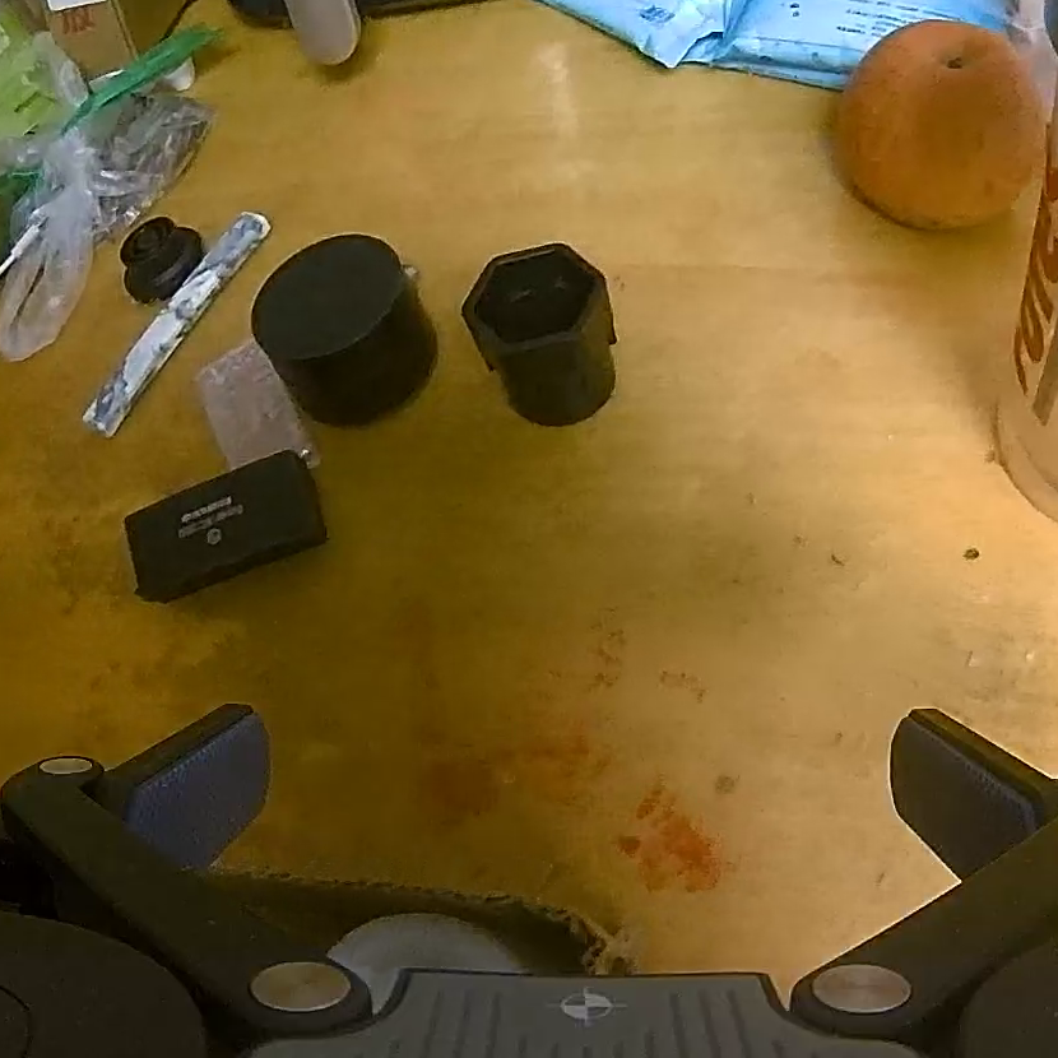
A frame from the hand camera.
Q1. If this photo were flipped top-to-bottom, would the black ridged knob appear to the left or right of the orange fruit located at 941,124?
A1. Left

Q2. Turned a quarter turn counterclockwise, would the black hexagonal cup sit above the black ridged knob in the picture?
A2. Yes

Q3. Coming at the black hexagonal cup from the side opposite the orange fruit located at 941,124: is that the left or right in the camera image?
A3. Left

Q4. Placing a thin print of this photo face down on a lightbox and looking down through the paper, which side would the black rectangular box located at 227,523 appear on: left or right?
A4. Right

